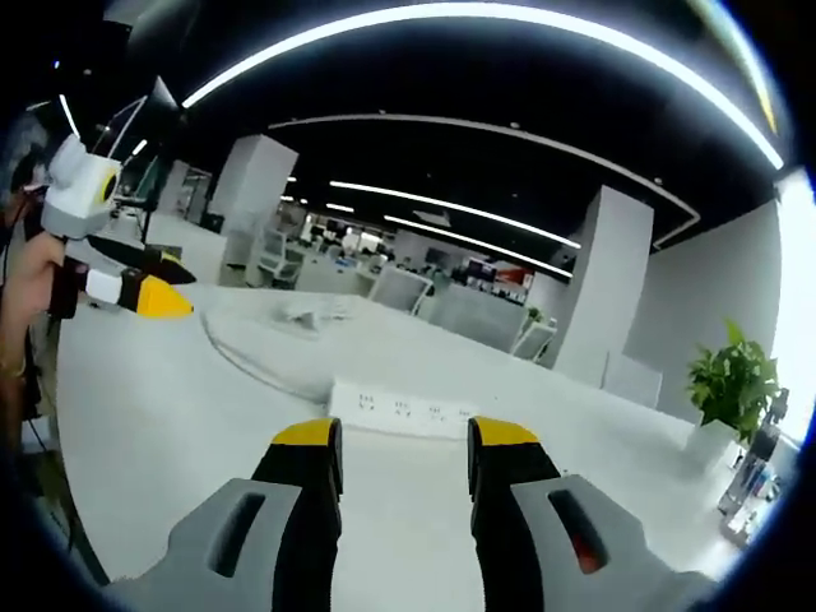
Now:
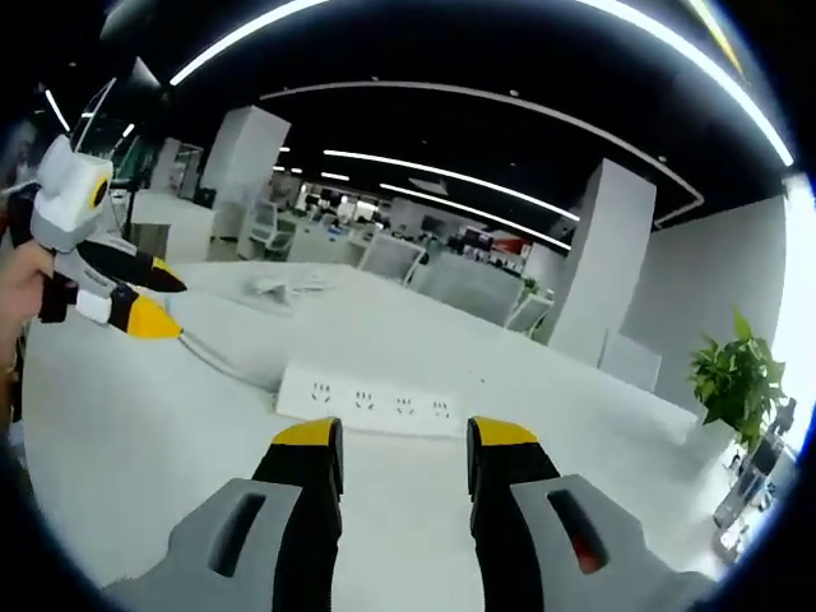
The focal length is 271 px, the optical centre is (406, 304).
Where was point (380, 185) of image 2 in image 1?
[384, 217]
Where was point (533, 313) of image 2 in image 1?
[537, 340]
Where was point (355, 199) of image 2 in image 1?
[359, 230]
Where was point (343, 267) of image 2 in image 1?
[356, 297]
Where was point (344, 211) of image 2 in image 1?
[349, 242]
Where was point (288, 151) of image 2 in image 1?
[295, 181]
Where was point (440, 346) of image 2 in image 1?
[455, 369]
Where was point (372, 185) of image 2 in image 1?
[377, 217]
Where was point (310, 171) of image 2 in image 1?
[315, 202]
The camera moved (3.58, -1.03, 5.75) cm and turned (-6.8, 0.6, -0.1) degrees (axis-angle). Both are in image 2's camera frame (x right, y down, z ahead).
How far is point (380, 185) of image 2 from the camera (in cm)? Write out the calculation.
In image 1: (384, 217)
Lens distortion: too large to triangulate
Depth ≈ 440.1 cm
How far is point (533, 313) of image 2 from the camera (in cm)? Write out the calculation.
In image 1: (537, 340)
Lens distortion: too large to triangulate
Depth ≈ 168.4 cm
